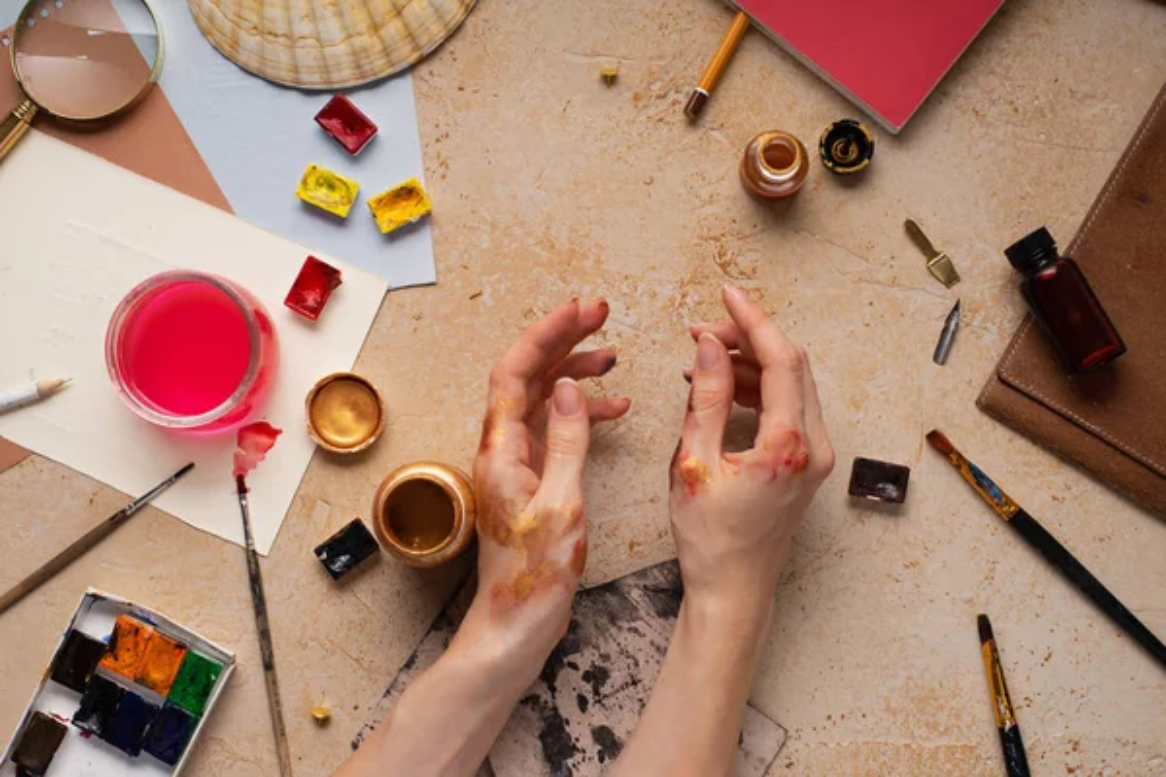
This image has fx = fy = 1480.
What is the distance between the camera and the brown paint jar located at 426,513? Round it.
Close to 0.71 m.

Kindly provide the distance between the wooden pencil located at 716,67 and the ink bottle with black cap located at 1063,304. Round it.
The distance is about 0.20 m.

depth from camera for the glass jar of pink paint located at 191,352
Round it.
It's about 0.72 m away.

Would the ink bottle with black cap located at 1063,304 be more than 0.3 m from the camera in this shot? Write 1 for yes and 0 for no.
1

